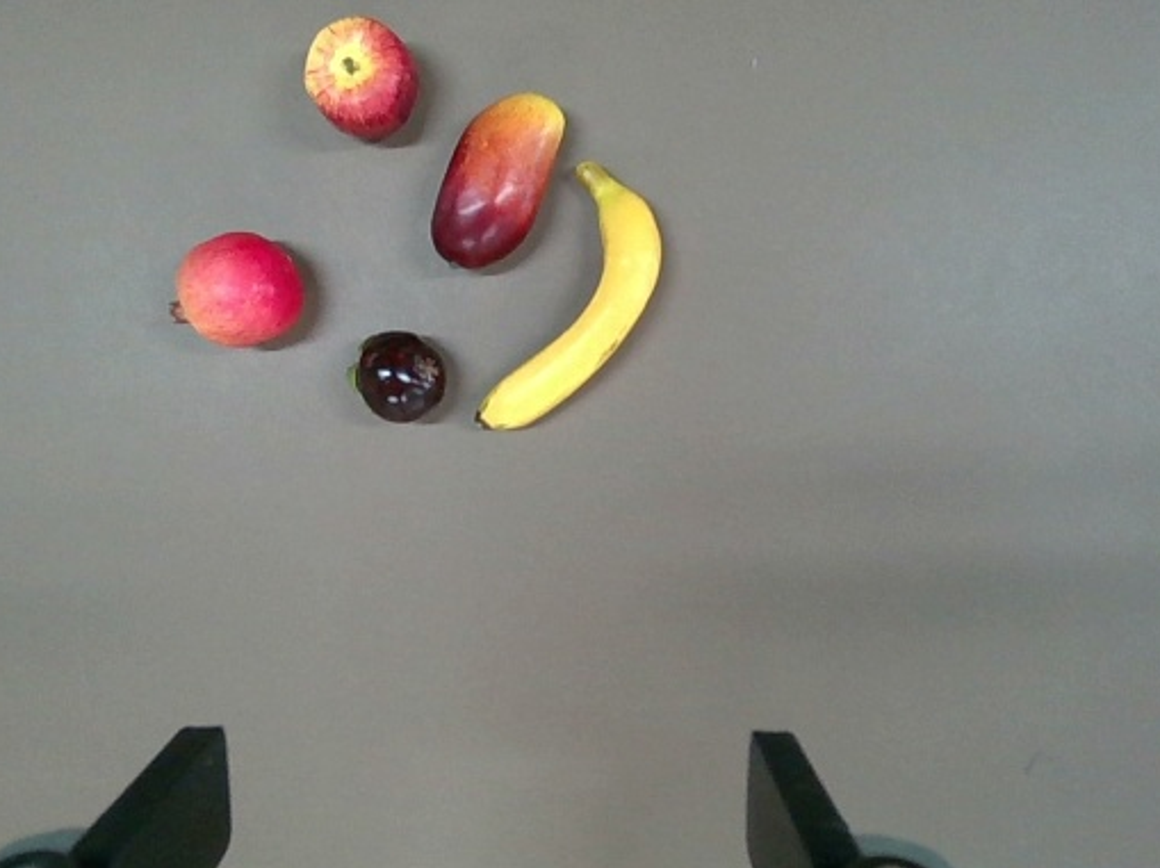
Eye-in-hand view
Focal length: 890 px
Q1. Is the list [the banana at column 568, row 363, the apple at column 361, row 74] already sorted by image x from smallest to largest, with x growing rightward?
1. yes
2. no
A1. 2. no

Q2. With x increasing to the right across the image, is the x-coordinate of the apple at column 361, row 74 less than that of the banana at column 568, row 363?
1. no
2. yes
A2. 2. yes

